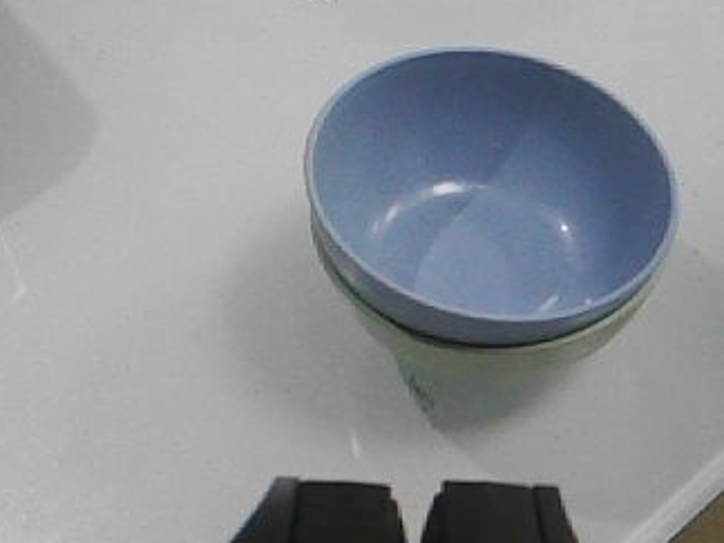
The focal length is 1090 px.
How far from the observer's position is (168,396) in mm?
424

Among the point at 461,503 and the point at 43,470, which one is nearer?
the point at 461,503

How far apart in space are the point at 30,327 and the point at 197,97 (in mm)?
142

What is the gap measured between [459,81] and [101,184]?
17.0cm

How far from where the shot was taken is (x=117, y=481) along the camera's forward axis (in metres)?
0.404

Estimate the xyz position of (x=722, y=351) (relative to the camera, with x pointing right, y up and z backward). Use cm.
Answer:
(14.0, -3.1, -42.0)

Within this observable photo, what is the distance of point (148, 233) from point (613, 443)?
21.5 centimetres

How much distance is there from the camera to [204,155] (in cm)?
50.3

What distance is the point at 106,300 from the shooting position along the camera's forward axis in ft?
1.494

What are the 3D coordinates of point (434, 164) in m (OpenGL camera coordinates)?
(0.030, 0.044, -0.446)

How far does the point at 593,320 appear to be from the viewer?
359mm

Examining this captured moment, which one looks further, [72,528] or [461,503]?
[72,528]

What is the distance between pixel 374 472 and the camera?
0.398 meters

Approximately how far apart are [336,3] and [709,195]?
0.214m

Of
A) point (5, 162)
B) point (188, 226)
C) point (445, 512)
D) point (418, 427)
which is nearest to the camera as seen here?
point (445, 512)

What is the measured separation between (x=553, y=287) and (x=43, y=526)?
0.678ft

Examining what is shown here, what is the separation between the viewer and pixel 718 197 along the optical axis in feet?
1.533

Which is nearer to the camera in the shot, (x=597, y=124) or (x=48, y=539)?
(x=48, y=539)

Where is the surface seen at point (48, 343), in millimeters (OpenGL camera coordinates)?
(-125, -29, -444)

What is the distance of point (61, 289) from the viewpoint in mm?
460

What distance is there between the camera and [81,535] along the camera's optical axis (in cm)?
39.2

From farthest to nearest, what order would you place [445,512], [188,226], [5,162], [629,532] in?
[5,162], [188,226], [629,532], [445,512]

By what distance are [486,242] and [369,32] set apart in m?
0.162
